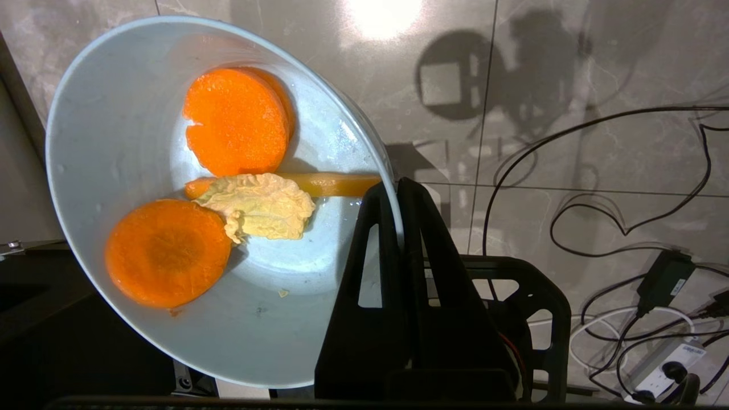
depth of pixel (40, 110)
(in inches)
Roughly 33.3 in
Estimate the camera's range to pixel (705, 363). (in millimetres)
Roughly 825 mm
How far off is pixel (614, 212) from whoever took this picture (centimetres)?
Roughly 71.6 cm
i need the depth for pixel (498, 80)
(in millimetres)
Roughly 638 mm
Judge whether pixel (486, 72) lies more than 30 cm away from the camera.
Yes
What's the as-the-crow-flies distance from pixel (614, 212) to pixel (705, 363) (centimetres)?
Roughly 45.3 cm
